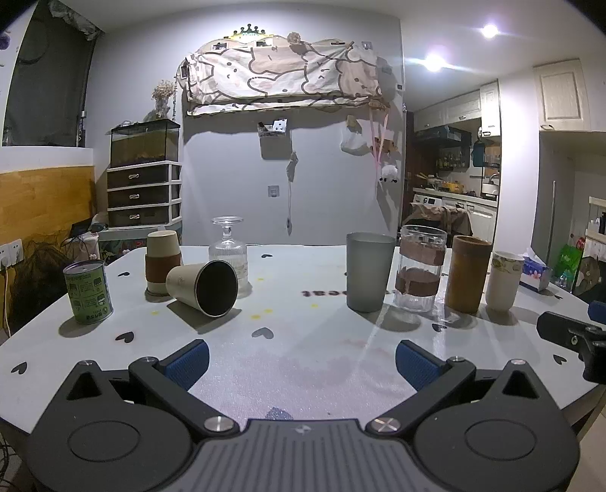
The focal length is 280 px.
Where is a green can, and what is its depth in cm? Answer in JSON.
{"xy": [85, 277], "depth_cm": 32.1}
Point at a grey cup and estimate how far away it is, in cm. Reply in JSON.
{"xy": [369, 251], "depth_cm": 38.8}
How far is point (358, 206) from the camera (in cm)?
136.4
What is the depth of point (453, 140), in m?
2.553
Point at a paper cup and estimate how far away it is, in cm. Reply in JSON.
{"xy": [207, 287], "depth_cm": 40.9}
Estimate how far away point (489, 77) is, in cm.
144.3
